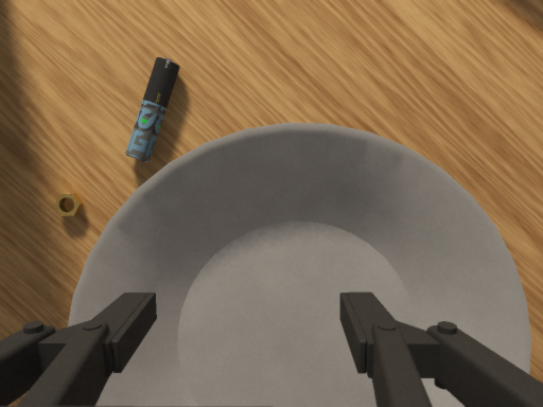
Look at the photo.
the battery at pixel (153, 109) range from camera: 18.6 cm.
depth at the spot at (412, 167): 18.0 cm.
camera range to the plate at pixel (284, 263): 19.8 cm.
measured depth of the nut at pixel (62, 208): 19.4 cm.
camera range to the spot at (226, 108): 19.8 cm.
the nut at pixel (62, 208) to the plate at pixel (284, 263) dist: 10.1 cm.
